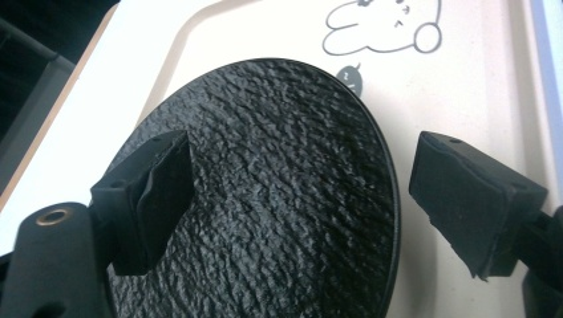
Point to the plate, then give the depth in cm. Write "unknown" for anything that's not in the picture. (266,199), 13.6 cm
